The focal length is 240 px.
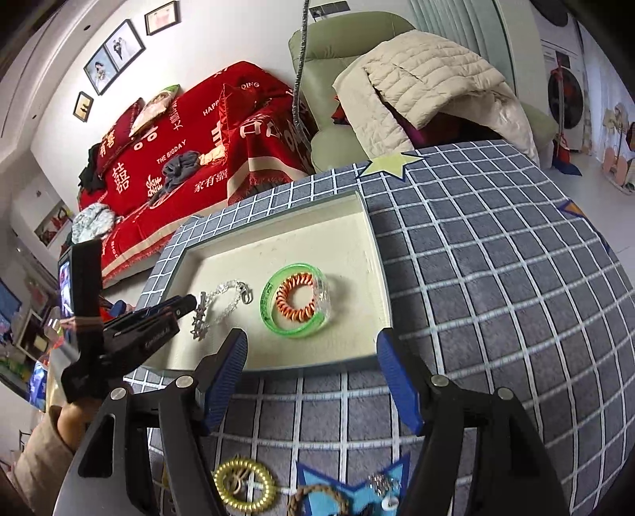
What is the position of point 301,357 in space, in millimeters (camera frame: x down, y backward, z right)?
(78, -211, -8)

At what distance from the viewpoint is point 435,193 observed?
0.938 feet

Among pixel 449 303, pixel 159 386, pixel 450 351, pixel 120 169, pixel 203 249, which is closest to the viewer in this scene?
pixel 450 351

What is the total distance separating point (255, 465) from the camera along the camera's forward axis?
0.490 ft

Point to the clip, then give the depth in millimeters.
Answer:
[201, 318], 278 millimeters

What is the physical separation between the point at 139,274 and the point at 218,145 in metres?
1.180

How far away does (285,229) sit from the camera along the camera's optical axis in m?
0.337

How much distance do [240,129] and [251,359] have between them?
0.863m

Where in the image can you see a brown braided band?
(318, 500)

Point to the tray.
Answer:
(364, 222)

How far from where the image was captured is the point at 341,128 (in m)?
0.702

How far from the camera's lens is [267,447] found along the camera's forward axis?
0.539 ft

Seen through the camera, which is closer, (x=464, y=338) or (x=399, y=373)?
(x=399, y=373)

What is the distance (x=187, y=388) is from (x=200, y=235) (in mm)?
436

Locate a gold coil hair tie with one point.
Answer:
(244, 484)

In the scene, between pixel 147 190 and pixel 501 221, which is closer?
pixel 501 221

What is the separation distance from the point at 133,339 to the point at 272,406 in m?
0.128

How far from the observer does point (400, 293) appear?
21.7 cm

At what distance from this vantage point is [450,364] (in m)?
0.158

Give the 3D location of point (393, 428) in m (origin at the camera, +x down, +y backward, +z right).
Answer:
(0.115, -0.145, 0.061)

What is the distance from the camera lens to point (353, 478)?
0.421ft
